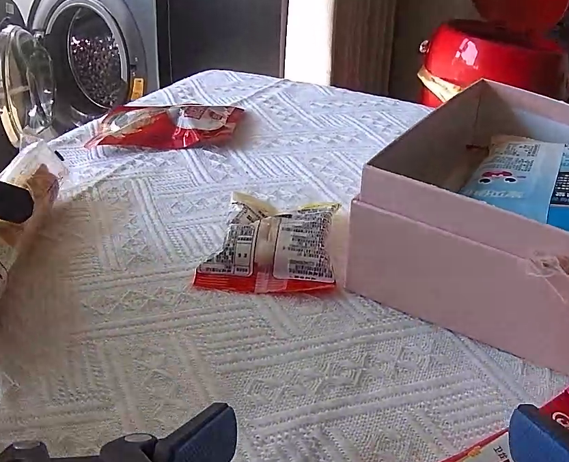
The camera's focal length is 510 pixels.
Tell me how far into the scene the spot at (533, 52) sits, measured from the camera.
69.5 cm
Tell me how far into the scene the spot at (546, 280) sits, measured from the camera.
18.5 cm
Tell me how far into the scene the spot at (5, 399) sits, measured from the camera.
19.6 cm
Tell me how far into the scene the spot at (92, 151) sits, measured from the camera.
40.6 cm
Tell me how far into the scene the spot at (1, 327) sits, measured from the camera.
23.5 cm
